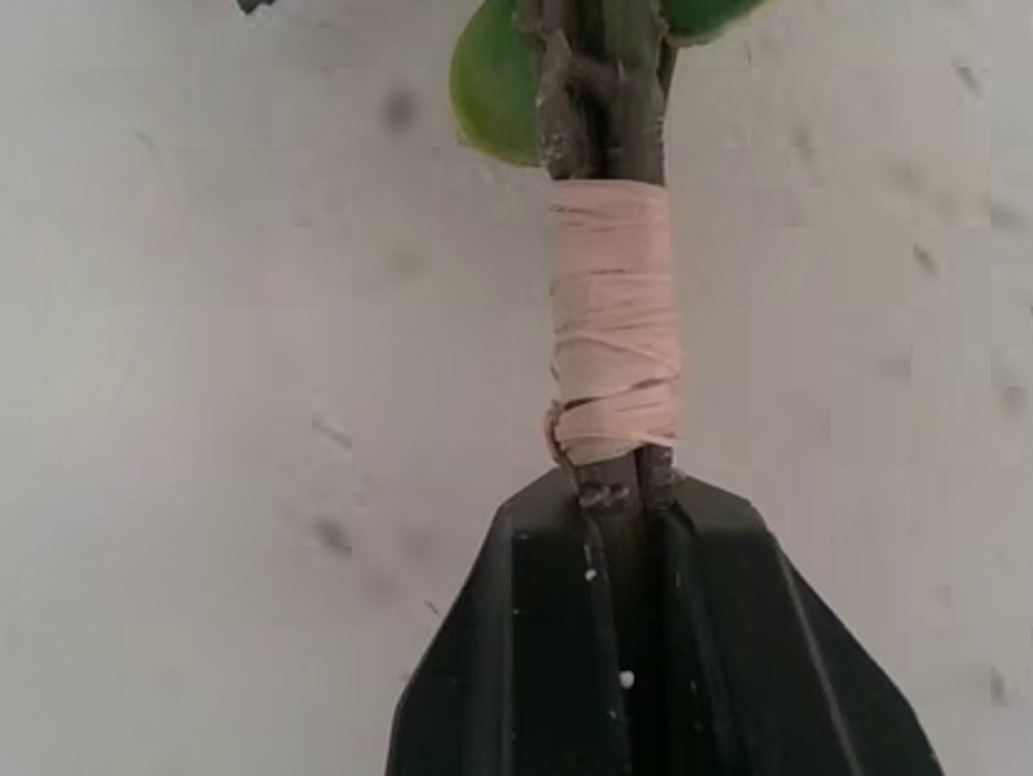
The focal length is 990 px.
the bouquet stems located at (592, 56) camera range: 9 centimeters.
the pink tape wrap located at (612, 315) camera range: 9 centimeters.
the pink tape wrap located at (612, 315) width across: 1 centimeter.
